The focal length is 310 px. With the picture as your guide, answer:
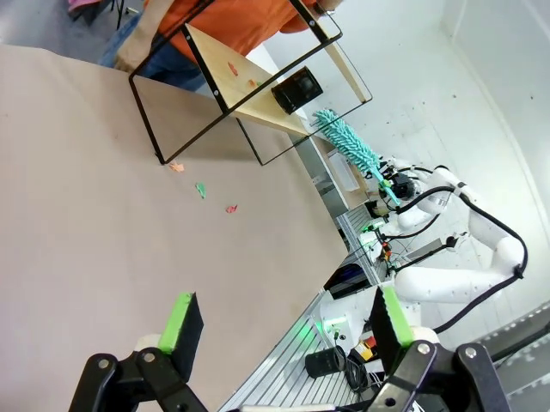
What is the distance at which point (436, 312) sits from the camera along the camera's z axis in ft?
11.429

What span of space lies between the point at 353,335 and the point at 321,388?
235 millimetres

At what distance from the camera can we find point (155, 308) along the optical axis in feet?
1.165

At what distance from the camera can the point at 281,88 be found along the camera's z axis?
27.77 inches

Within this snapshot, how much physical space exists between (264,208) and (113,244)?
459 millimetres

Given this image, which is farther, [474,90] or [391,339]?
[474,90]

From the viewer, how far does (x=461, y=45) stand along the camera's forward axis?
9.292 ft

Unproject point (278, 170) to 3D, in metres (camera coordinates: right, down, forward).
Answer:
(-0.008, -0.167, 1.001)

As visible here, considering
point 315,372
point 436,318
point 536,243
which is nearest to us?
point 315,372

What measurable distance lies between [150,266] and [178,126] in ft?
1.131

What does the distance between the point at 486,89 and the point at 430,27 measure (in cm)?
102.7

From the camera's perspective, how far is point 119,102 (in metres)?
0.472

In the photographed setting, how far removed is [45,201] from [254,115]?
1.191 feet

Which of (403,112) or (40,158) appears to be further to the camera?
(403,112)

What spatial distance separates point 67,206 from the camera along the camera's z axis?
30.7cm

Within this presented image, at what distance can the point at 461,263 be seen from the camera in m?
3.317

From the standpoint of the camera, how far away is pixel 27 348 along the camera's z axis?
0.194m

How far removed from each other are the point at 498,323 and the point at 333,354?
3.472 metres

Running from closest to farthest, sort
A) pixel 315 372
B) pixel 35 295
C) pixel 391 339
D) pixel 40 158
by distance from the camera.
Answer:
pixel 391 339 < pixel 35 295 < pixel 40 158 < pixel 315 372

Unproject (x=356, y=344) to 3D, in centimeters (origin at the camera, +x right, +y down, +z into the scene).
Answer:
(27.4, 45.1, 105.3)

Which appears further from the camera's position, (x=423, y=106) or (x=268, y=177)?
(x=423, y=106)

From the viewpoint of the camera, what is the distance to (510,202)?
2937mm

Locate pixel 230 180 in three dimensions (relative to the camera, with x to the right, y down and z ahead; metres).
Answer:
(-0.114, -0.093, 0.690)
